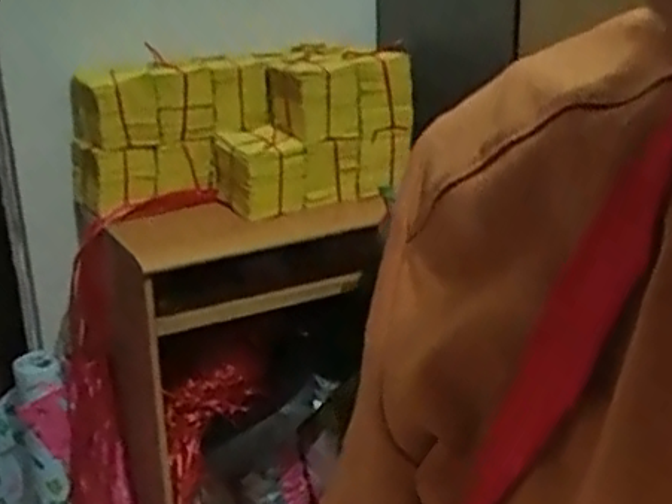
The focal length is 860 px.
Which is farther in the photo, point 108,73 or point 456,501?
point 108,73

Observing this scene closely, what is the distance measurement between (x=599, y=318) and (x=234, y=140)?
5.554 feet

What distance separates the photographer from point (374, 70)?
181.2cm

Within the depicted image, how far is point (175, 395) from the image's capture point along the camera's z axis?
6.137 ft

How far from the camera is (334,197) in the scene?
1815 millimetres

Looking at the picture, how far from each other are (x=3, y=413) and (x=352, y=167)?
3.315ft

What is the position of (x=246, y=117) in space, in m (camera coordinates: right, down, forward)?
(-0.195, -0.295, 1.880)

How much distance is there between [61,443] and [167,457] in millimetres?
320

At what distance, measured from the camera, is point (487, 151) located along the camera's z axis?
23.4cm

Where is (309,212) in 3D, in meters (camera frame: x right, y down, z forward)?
(-0.056, -0.082, 1.783)

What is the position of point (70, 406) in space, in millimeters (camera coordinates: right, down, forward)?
(-581, 338, 1866)

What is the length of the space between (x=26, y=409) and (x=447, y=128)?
1901 millimetres

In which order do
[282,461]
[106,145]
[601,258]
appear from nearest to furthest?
[601,258] → [106,145] → [282,461]

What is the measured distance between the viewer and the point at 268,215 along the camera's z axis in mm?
1769

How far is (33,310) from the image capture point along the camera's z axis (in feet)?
6.565

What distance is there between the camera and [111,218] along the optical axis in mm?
1746

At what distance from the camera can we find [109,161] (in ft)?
5.696

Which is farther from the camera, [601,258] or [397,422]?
[397,422]

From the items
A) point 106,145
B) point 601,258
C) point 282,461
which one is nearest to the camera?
point 601,258

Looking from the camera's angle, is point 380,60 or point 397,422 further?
point 380,60

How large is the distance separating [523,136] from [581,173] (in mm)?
23

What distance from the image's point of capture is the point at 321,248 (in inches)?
72.20

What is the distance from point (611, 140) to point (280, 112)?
168.3 cm
